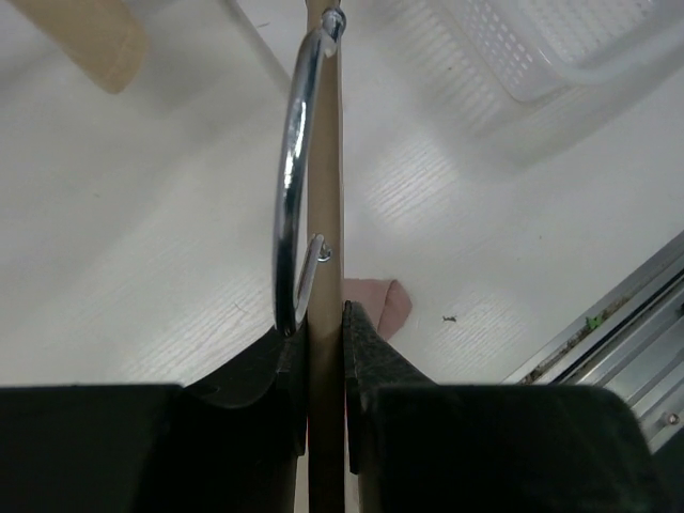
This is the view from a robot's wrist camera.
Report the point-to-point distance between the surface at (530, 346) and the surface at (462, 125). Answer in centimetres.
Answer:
21.3 centimetres.
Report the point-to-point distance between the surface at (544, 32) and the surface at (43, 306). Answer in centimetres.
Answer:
52.5 centimetres.
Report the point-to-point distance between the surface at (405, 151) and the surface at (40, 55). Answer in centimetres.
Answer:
33.9 centimetres.
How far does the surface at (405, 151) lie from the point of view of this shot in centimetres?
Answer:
38.6 centimetres.
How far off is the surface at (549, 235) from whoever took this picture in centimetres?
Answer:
38.7 centimetres.
